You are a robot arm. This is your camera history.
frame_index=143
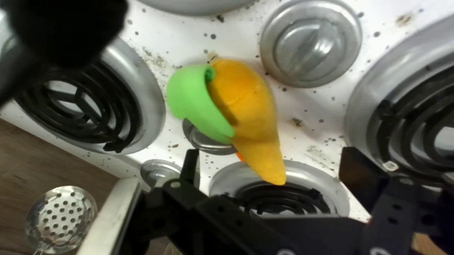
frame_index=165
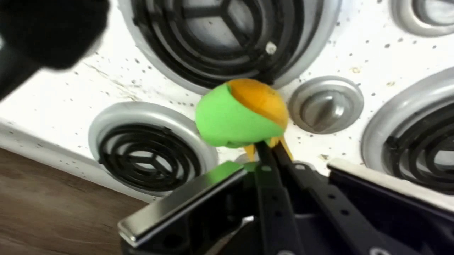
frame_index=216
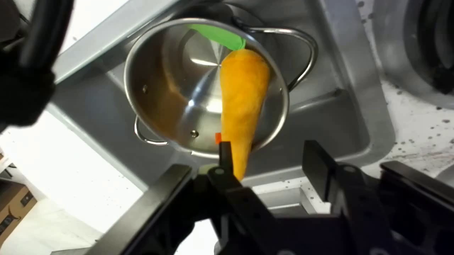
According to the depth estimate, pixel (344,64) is 15.9 centimetres from the camera.
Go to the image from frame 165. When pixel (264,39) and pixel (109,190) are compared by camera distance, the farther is pixel (109,190).
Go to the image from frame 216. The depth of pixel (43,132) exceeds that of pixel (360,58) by 11.4 centimetres.
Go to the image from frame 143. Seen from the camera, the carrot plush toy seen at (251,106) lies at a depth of 13.3 centimetres.
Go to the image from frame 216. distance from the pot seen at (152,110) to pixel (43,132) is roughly 12.8 centimetres
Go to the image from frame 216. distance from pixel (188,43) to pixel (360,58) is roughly 14.2 centimetres
